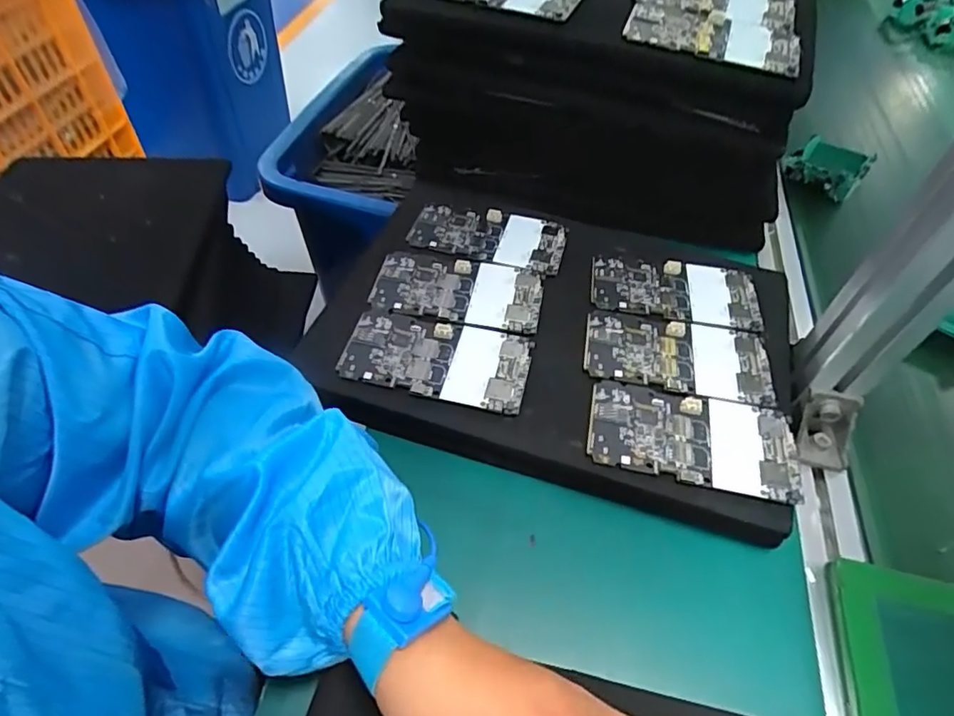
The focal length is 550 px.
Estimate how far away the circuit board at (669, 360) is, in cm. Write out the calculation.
Opposite edges: (585, 340), (770, 372)
Actual span ≈ 13.7 cm
Span in pixels = √((770 − 585)² + (372 − 340)²) = 188 px
Depth = focal length × actual span ÷ span in pixels = 550 × 13.7 ÷ 188 = 40.1 cm
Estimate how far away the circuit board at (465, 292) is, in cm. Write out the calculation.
Opposite edges: (376, 276), (540, 305)
Actual span ≈ 13.1 cm
Span in pixels = √((540 − 376)² + (305 − 276)²) = 167 px
Depth = focal length × actual span ÷ span in pixels = 550 × 13.1 ÷ 167 = 43.1 cm
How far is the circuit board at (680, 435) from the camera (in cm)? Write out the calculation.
Opposite edges: (589, 421), (799, 463)
Actual span ≈ 14.0 cm
Span in pixels = √((799 − 589)² + (463 − 421)²) = 214 px
Depth = focal length × actual span ÷ span in pixels = 550 × 14.0 ÷ 214 = 36.0 cm
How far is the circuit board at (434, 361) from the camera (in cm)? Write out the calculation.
Opposite edges: (349, 339), (527, 379)
Actual span ≈ 13.0 cm
Span in pixels = √((527 − 349)² + (379 − 339)²) = 182 px
Depth = focal length × actual span ÷ span in pixels = 550 × 13.0 ÷ 182 = 39.3 cm
